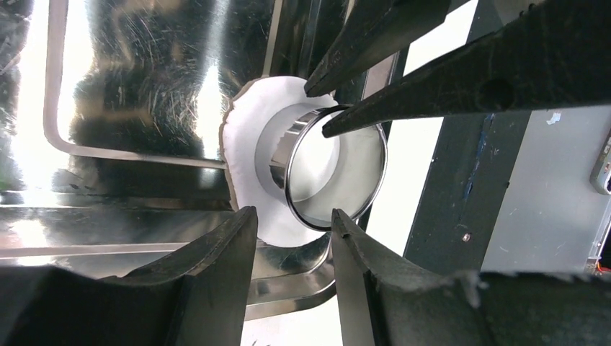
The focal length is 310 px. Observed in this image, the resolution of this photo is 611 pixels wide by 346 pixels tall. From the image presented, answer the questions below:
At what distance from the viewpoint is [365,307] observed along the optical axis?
6.2 cm

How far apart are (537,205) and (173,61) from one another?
425 millimetres

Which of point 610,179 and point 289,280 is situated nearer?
point 289,280

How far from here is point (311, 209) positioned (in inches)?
6.58

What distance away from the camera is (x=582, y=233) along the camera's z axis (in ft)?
1.62

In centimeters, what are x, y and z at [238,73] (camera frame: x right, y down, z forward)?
(-3.2, -5.1, 15.4)

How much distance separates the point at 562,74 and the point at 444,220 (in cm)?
24.4

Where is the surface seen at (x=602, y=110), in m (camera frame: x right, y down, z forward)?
(0.402, -0.089, 0.415)

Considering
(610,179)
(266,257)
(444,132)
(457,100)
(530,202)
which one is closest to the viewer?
(457,100)

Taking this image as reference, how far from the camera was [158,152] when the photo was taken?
0.471ft

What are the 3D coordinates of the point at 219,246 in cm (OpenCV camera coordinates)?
(-2.5, 2.1, 9.2)

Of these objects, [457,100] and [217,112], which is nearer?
[457,100]

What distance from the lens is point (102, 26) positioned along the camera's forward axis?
0.400 ft

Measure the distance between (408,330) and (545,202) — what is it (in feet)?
1.46

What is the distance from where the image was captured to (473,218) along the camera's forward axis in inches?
11.85

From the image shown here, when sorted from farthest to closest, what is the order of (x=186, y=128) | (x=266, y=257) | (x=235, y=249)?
(x=266, y=257) → (x=186, y=128) → (x=235, y=249)

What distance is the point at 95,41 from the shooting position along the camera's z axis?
4.79 inches

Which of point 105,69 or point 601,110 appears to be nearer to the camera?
point 105,69

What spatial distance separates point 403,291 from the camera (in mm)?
42

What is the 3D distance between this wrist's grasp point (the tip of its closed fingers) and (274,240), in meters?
0.04

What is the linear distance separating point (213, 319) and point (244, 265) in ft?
0.12

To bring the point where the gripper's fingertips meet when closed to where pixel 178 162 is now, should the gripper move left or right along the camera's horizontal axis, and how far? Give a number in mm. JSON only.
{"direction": "left", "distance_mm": 55}

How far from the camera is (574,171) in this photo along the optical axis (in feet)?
1.36

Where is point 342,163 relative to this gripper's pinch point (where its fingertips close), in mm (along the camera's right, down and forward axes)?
(27, -24, 30)

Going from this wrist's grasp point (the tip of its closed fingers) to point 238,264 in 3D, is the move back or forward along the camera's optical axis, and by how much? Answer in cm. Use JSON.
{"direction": "back", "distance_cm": 3.9}

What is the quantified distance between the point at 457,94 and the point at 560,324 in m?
0.06

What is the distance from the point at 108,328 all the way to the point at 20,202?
0.11 meters
